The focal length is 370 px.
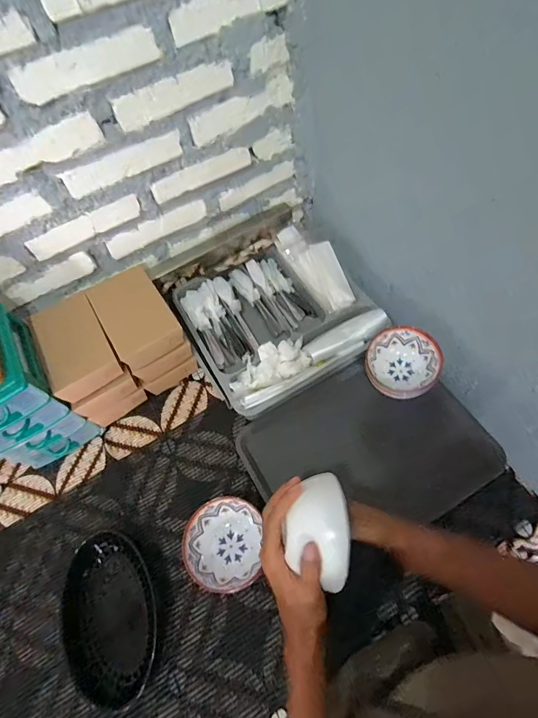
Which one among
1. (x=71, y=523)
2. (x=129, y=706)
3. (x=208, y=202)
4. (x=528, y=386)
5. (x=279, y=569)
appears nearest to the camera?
(x=279, y=569)

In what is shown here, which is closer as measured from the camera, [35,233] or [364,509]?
[364,509]

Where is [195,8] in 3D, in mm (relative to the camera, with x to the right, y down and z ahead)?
(-96, -465, 517)

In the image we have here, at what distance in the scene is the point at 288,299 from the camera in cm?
78.0

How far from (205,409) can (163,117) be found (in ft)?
1.57

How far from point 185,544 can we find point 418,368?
464 millimetres

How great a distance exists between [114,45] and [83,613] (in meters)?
0.78

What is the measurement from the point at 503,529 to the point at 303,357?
1.327ft

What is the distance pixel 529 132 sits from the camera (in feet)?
1.36

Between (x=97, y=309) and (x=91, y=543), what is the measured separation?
0.38m

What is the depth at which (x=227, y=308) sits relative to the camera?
29.75 inches

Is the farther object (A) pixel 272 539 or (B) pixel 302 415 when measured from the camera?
(B) pixel 302 415

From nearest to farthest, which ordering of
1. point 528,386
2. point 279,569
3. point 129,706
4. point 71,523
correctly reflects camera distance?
point 279,569 < point 129,706 < point 528,386 < point 71,523

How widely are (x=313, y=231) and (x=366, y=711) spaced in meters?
0.85

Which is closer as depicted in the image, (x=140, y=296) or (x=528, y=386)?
(x=528, y=386)

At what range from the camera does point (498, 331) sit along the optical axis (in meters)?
0.58

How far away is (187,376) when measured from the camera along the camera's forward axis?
74.2cm

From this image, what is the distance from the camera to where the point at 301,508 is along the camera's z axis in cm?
37.2

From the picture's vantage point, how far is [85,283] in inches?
28.68

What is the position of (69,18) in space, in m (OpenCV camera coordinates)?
(-0.237, -0.404, 0.468)

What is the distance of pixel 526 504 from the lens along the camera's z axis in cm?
53.9

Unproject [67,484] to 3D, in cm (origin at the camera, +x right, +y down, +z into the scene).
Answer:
(-35.6, 22.3, 66.5)

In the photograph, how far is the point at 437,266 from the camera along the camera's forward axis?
25.58 inches
